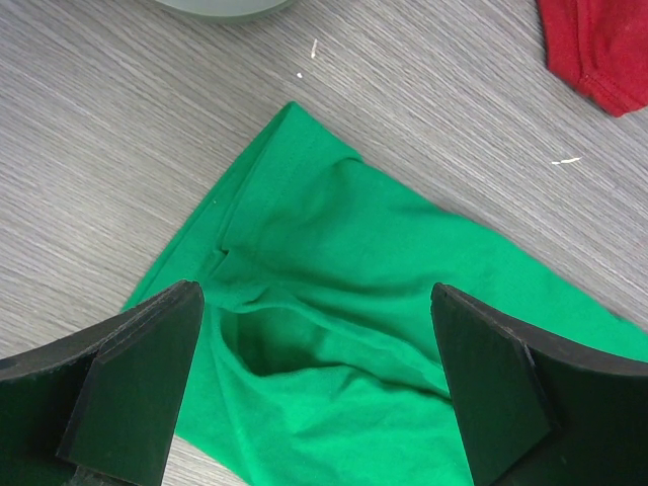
- gripper approach distance the bright green cloth t-shirt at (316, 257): 7.0 cm
